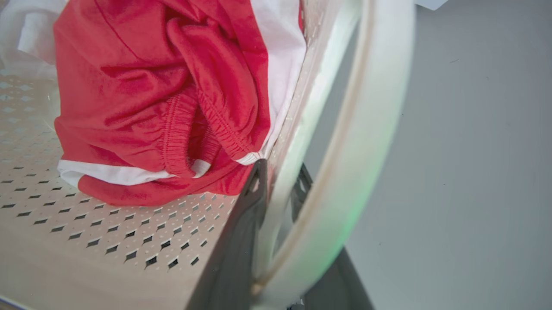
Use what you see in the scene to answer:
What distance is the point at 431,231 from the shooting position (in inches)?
16.51

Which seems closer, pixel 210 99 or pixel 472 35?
pixel 210 99

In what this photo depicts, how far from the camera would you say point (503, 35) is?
398 millimetres

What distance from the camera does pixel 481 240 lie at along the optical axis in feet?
1.365

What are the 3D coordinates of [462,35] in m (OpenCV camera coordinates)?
(0.371, -0.232, 0.401)

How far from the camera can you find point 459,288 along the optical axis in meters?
0.398

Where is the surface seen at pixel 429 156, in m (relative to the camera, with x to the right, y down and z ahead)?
(0.307, 0.007, 0.414)

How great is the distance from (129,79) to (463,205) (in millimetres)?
580

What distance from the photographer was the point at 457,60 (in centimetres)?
40.4

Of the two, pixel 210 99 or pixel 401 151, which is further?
pixel 401 151

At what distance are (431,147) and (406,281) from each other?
0.270 m

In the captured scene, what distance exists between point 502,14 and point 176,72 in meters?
0.620

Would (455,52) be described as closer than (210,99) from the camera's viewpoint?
No

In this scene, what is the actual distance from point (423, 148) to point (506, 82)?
220 millimetres

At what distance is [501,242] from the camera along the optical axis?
0.414m

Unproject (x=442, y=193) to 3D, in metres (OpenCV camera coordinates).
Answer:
(0.335, 0.081, 0.416)

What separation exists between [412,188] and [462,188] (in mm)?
103

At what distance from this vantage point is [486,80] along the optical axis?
0.404m

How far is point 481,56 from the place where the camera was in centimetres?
40.2

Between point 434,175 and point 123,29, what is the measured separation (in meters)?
0.523

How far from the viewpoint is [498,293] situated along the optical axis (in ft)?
1.188
